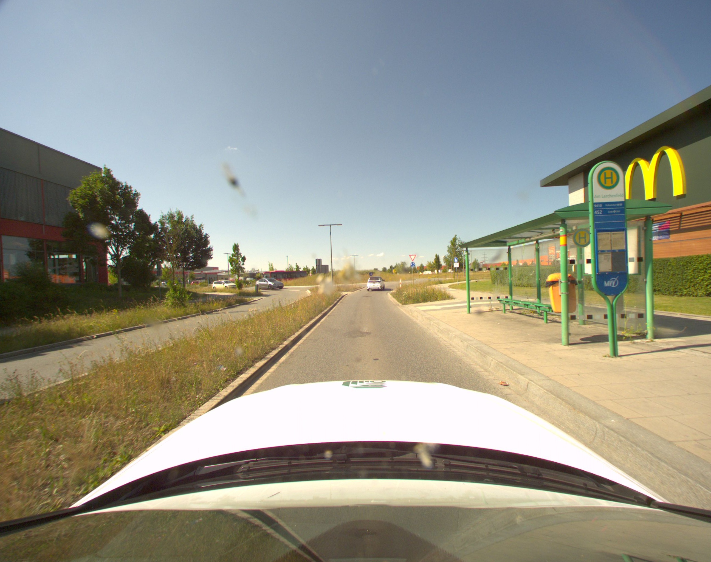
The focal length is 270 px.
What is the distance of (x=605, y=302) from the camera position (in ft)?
30.4

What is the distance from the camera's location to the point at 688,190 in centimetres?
1426

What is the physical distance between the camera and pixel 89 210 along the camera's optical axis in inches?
680

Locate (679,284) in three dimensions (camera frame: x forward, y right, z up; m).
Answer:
(9.68, 11.61, -0.20)

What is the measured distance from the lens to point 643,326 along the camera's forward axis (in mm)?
5692

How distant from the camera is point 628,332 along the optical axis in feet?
16.8

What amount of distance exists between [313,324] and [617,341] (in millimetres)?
7628

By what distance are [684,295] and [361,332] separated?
11.7 meters

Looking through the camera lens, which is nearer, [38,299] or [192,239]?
[38,299]

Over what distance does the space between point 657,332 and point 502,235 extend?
11.2 ft

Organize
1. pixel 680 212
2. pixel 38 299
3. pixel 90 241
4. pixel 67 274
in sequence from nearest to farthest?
1. pixel 38 299
2. pixel 680 212
3. pixel 90 241
4. pixel 67 274

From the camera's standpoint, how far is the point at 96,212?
17306 mm

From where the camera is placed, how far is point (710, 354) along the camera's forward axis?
384cm

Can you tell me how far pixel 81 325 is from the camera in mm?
9560

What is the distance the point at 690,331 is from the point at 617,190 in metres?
3.49

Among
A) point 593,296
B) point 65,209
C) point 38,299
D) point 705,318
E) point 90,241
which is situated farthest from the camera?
point 65,209

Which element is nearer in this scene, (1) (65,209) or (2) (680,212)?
(2) (680,212)

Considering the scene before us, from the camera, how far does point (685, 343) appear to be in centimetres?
440

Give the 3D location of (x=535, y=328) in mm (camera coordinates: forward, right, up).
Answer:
(6276, 4119, -1143)

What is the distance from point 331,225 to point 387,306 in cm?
1641

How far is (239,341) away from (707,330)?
9.05 metres

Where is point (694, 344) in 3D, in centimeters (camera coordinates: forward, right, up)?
(430, 540, -104)

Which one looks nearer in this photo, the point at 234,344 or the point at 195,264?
the point at 234,344
